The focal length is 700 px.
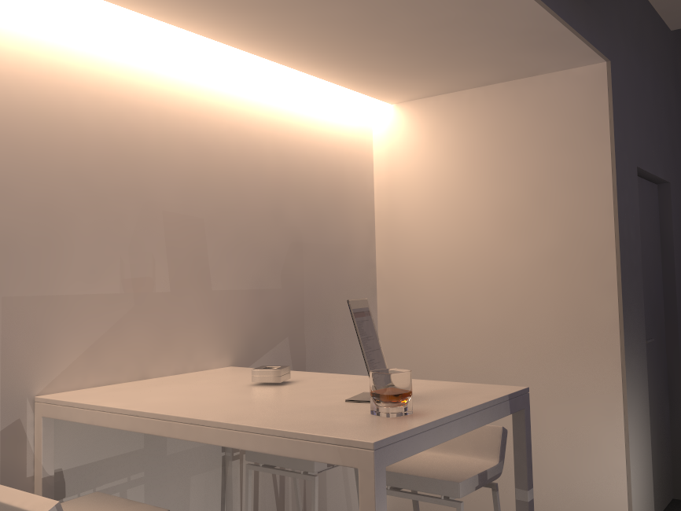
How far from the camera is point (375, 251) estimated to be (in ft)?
14.6

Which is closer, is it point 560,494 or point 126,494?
point 126,494

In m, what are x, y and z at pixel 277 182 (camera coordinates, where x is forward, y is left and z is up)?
(3.72, 0.33, 0.39)

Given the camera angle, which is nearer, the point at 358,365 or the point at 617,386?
the point at 617,386

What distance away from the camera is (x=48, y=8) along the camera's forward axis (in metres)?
2.69

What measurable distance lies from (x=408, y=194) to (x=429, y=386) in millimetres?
1937

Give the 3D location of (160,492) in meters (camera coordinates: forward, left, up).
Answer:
(3.03, 0.77, -1.02)

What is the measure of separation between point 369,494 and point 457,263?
253 centimetres

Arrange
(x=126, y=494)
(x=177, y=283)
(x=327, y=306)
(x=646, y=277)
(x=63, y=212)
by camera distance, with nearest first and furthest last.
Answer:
(x=63, y=212), (x=126, y=494), (x=177, y=283), (x=327, y=306), (x=646, y=277)

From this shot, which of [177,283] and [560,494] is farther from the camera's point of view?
[560,494]

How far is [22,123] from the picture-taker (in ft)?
8.49

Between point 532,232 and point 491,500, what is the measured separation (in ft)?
5.01

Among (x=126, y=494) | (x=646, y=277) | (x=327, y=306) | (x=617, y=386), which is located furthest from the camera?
(x=646, y=277)

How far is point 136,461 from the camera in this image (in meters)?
2.93

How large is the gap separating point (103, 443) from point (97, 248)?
0.78m

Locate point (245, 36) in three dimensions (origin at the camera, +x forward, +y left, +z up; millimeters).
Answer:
(3136, 428, 990)

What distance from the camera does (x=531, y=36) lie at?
3.21 m

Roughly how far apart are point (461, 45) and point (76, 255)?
1.99 metres

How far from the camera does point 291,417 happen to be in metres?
2.05

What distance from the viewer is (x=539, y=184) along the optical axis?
150 inches

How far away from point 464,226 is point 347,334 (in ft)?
3.09

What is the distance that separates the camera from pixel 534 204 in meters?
3.83

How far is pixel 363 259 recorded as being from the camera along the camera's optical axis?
433 centimetres
